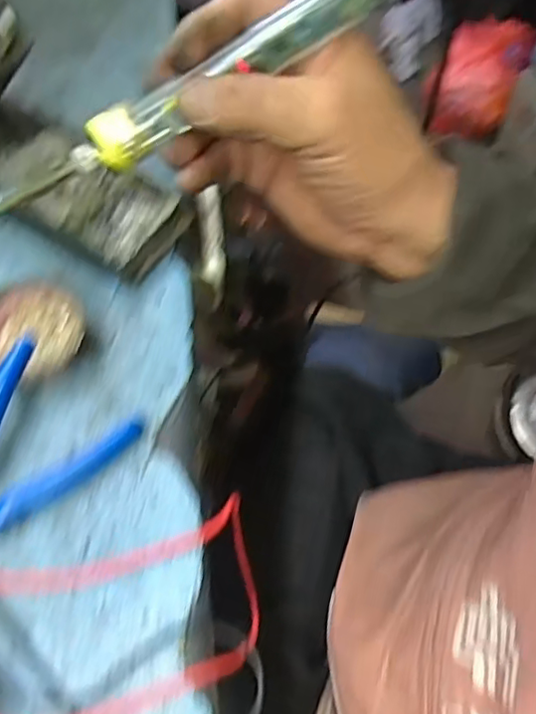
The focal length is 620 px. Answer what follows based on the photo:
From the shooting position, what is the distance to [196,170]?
29.2cm

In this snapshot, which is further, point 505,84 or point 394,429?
point 505,84

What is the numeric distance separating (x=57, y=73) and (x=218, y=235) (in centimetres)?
19.8

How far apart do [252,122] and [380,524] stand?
258 millimetres

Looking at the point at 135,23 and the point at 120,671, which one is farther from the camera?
the point at 135,23

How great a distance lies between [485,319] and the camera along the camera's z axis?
12.61 inches

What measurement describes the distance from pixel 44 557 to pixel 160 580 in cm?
6.1

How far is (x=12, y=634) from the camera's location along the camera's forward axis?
0.289m

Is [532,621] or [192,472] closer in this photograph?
[532,621]

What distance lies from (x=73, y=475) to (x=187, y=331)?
108 millimetres

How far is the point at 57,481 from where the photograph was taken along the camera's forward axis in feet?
1.071

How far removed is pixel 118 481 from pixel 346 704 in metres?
0.173

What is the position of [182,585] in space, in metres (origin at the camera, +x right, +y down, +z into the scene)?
(-0.042, 0.112, 0.298)

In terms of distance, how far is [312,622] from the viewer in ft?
1.409

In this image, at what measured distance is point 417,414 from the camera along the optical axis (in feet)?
1.975

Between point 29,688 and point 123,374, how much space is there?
166 mm

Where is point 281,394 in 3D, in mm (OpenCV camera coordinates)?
(14, 37, 603)

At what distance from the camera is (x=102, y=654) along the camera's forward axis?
28.3cm

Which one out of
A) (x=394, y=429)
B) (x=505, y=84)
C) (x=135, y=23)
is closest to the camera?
(x=135, y=23)

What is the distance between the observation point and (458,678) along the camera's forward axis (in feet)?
0.904

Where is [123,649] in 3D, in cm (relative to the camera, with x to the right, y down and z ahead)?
(-6.7, 13.6, 28.3)

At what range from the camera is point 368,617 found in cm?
34.6

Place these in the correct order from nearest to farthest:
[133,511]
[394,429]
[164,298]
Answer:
1. [133,511]
2. [164,298]
3. [394,429]
